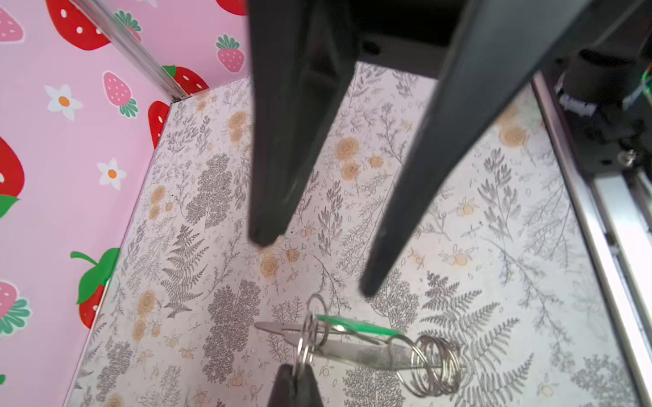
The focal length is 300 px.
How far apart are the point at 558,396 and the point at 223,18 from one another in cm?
75.1

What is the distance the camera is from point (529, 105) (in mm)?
403

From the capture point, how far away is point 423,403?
0.302 metres

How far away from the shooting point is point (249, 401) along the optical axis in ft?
1.163

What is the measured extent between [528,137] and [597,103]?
0.213 feet

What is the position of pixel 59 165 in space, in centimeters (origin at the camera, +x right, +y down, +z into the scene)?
(-49.5, -6.6, 50.6)

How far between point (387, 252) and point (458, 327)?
11.75 inches

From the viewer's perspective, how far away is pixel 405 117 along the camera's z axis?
0.461 m

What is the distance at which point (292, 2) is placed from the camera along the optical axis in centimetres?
6.7

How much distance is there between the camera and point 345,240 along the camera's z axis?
0.405 metres

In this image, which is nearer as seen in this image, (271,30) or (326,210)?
(271,30)

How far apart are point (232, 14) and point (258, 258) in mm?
488

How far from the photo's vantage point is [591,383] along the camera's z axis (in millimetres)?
274

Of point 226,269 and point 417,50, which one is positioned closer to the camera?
point 417,50

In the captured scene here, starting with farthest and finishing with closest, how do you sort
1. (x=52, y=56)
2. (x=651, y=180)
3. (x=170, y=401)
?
(x=52, y=56) → (x=170, y=401) → (x=651, y=180)

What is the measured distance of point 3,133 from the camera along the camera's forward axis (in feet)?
1.434

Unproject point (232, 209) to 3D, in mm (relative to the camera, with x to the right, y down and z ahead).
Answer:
(-165, 10, 504)

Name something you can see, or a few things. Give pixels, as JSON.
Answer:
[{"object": "small wire ring", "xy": [305, 346]}]
